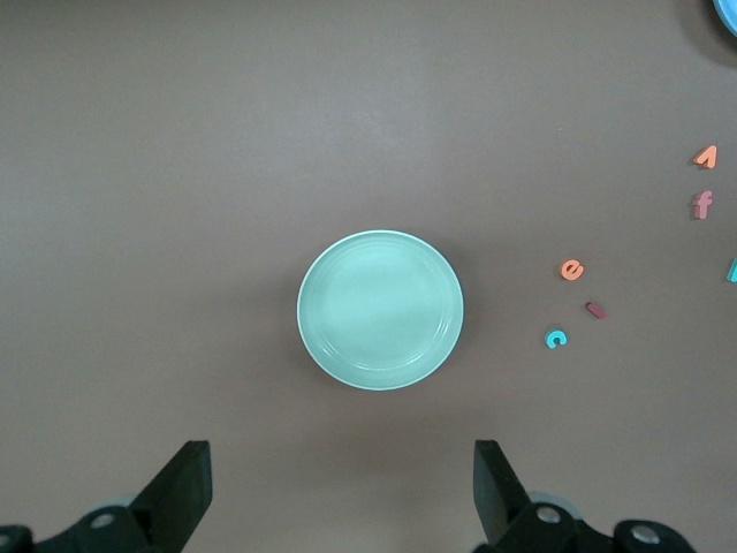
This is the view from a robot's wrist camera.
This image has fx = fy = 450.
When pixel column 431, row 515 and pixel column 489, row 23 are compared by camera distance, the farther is pixel column 431, row 515.
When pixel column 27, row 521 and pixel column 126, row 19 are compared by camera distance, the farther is pixel column 27, row 521.
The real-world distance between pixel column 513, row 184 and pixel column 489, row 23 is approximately 17.9 cm.
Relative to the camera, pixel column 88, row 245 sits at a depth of 52.9 cm.
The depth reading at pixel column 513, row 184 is 52.8 cm.
